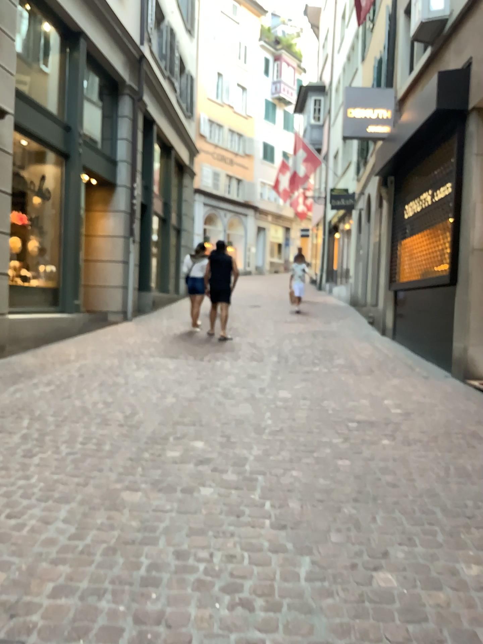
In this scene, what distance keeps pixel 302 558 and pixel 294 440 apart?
154 centimetres

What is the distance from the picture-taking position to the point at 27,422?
406cm

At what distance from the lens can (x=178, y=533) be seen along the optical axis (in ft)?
8.23

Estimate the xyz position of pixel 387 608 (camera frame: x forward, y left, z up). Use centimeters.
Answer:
(201, -54, -109)

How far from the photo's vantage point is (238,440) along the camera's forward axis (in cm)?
383

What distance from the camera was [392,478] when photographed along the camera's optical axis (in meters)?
3.20

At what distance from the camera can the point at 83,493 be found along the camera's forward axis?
2.92m

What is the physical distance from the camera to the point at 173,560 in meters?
2.28

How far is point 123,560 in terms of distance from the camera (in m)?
2.27

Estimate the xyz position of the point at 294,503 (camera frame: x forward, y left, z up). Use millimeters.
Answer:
(2852, -283, -989)

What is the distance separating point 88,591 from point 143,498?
80 centimetres

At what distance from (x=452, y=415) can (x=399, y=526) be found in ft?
6.99

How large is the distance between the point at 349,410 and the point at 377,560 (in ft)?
7.62

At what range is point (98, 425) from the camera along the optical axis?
406cm

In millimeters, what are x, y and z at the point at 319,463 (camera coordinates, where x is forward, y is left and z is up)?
(3426, -499, -934)

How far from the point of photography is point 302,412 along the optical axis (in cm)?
451
